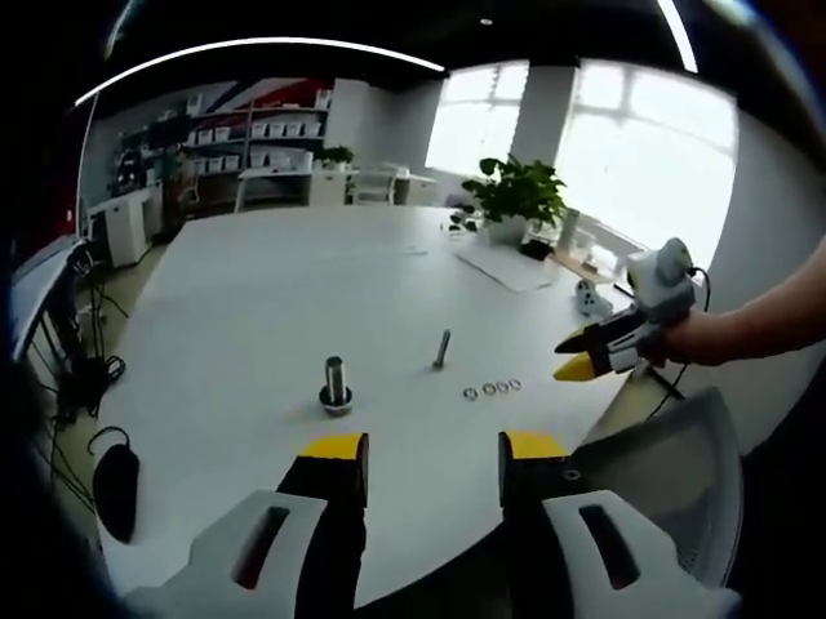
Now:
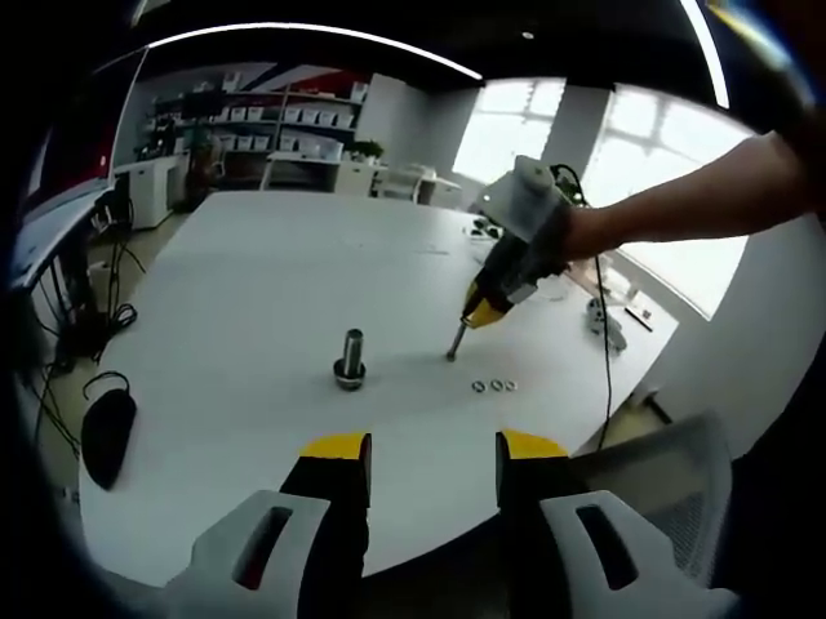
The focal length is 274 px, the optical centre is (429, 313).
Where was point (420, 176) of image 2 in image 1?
[393, 175]
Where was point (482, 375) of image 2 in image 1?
[473, 381]
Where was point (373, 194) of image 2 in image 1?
[348, 200]
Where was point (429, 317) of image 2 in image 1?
[412, 326]
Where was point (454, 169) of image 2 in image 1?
[427, 164]
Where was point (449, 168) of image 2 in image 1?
[422, 163]
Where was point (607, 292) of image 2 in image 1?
[594, 270]
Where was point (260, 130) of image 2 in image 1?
[229, 150]
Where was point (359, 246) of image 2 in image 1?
[336, 260]
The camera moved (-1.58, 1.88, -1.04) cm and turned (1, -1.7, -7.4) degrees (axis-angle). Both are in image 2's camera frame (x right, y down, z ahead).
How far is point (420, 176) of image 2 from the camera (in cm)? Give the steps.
Same point in image 1: (393, 175)
Lens distortion: too large to triangulate
Depth: about 288.7 cm
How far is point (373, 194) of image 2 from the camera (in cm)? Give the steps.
Same point in image 1: (348, 200)
Lens distortion: too large to triangulate
Depth: about 289.6 cm
